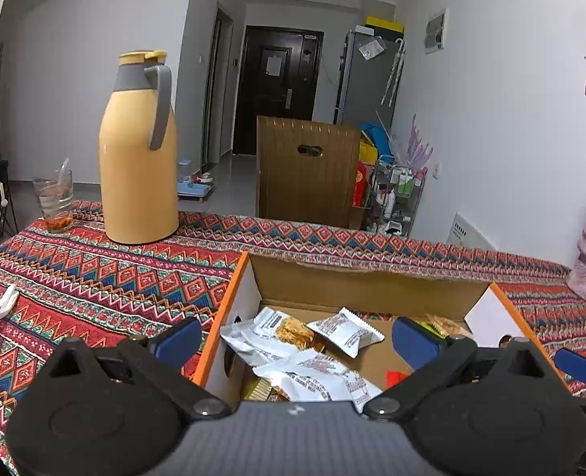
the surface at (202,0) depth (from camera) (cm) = 208.4
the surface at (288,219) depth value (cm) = 110.8
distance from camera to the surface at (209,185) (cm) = 277.0
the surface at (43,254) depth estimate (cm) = 37.0
